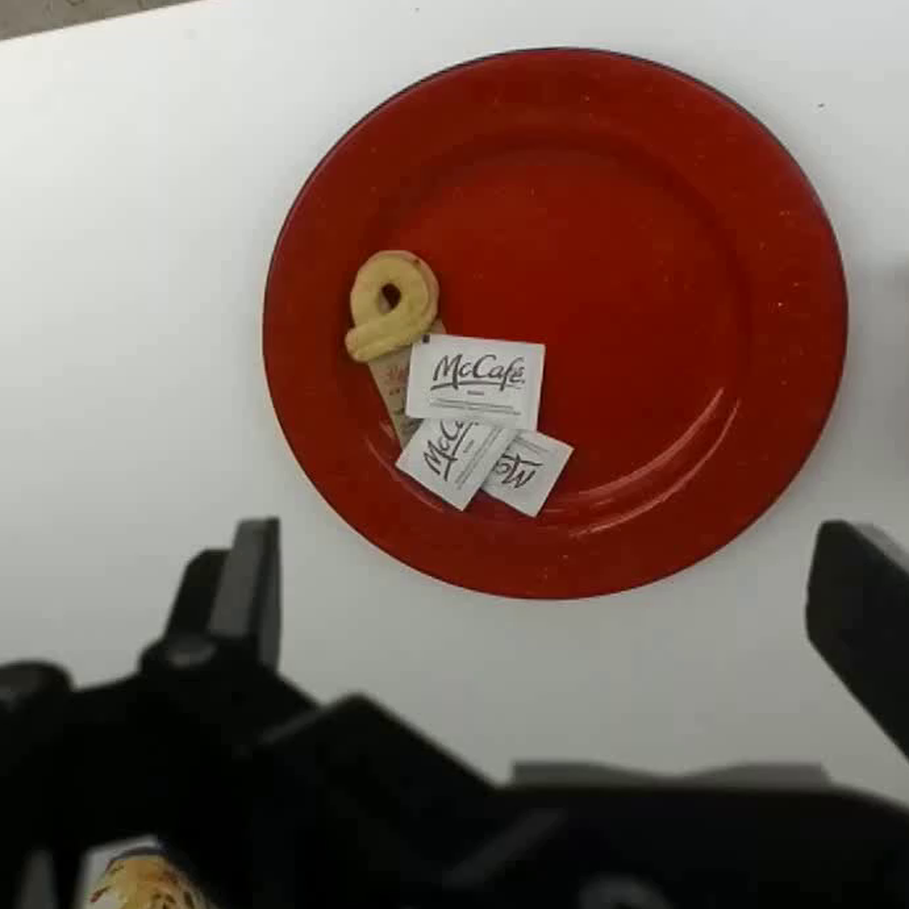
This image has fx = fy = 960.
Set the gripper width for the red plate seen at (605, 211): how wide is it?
26.2 cm
